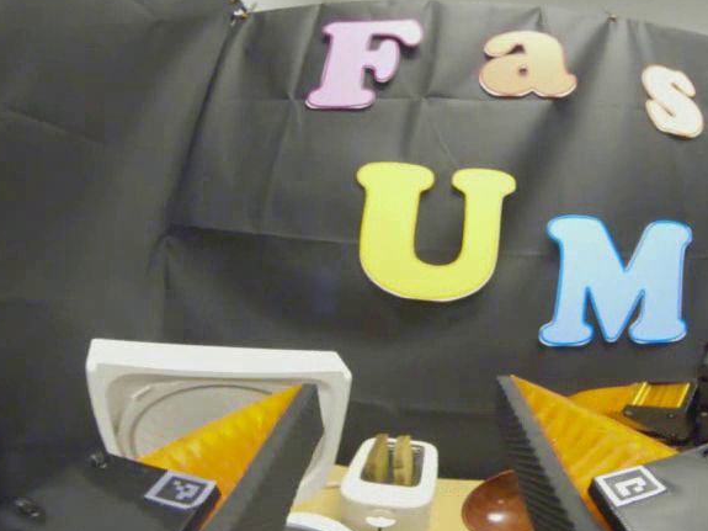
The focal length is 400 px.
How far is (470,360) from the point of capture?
822mm

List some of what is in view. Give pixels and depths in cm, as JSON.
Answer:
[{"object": "toaster", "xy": [388, 500], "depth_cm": 47.4}]

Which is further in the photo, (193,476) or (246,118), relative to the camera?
(246,118)

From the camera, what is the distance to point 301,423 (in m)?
0.134

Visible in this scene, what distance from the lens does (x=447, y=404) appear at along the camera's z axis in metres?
0.826

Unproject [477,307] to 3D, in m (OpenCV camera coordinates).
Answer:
(0.266, 0.109, 0.828)

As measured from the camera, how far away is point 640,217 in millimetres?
729

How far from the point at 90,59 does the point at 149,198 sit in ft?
1.426

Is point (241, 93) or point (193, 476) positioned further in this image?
point (241, 93)

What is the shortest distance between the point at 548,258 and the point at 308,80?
823mm

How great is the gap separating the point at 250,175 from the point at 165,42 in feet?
1.660

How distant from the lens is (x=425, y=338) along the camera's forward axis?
851 millimetres

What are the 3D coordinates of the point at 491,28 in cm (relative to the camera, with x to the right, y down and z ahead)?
(37.6, -75.2, 87.0)

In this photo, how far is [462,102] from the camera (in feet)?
2.875

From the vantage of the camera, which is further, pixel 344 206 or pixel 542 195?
pixel 344 206

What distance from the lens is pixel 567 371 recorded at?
0.762 meters

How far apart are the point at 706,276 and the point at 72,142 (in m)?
1.501

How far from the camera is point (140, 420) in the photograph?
307mm
